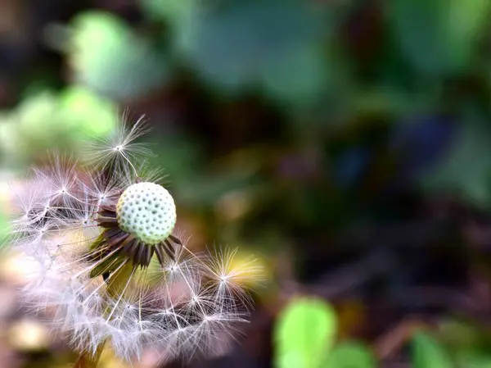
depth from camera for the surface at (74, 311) Looks like 15.3 cm.
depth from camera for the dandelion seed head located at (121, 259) Looks like 15.5 cm.
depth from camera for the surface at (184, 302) Looks like 16.9 cm.
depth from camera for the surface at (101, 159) Looks like 18.0 cm.
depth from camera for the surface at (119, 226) Looks like 15.5 cm.
